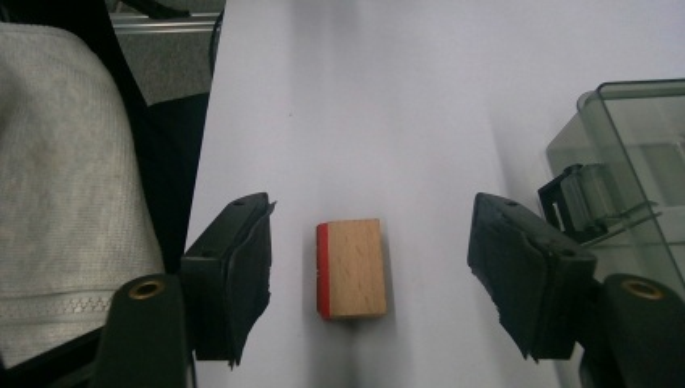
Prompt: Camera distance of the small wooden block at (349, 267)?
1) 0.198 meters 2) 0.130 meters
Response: 2

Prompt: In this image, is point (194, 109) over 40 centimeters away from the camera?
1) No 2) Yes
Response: 1

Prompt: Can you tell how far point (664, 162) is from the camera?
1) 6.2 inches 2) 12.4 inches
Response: 1

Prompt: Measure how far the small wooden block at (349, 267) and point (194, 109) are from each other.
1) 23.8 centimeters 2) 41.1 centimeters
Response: 1

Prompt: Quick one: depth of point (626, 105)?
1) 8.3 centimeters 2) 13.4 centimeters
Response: 2

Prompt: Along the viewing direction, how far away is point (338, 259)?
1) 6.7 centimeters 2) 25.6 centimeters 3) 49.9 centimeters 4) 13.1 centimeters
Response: 4

